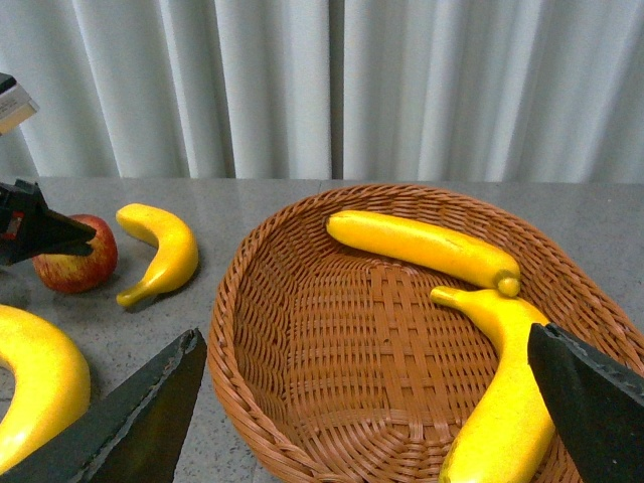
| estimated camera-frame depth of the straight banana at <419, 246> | 36.9 cm |
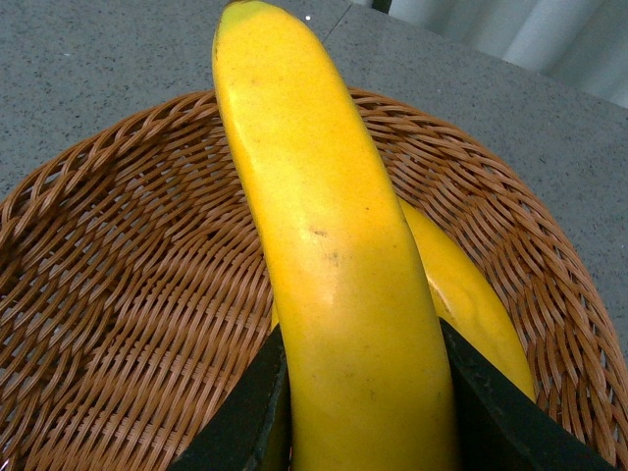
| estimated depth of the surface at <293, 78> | 8.9 cm |
